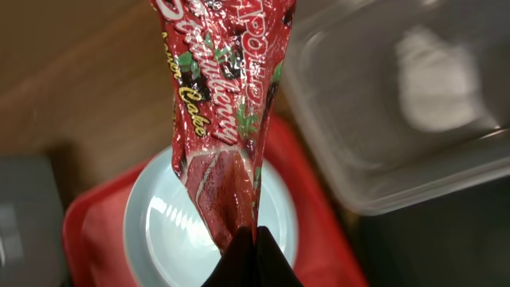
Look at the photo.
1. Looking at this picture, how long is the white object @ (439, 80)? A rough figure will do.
91 millimeters
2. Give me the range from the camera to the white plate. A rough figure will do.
283 millimeters
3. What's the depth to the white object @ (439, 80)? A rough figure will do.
237 millimeters
